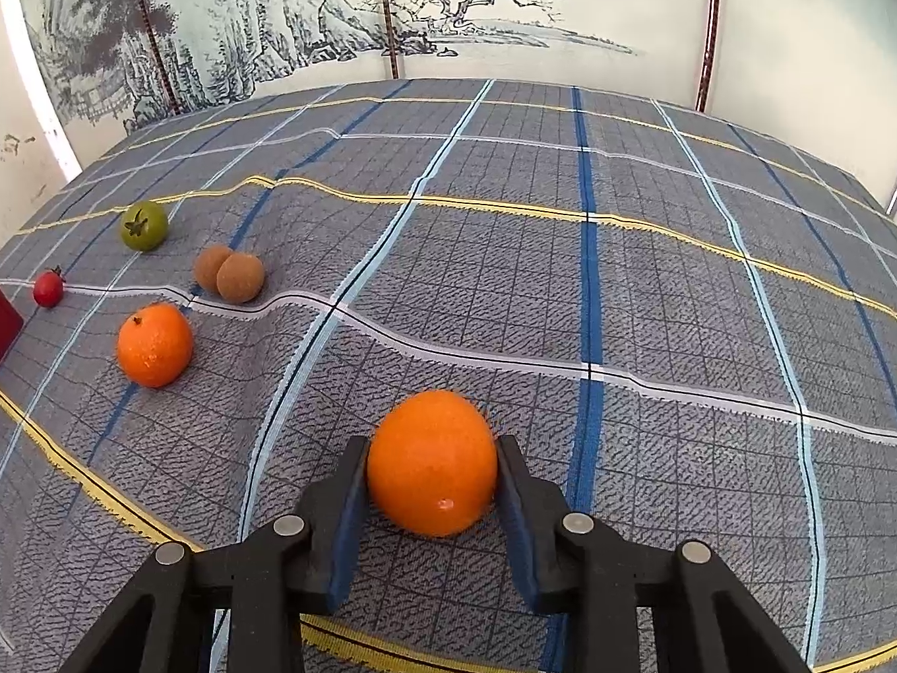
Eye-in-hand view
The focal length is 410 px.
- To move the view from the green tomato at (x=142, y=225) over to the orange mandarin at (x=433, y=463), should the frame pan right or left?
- Right
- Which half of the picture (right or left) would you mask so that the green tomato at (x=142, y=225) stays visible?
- Right
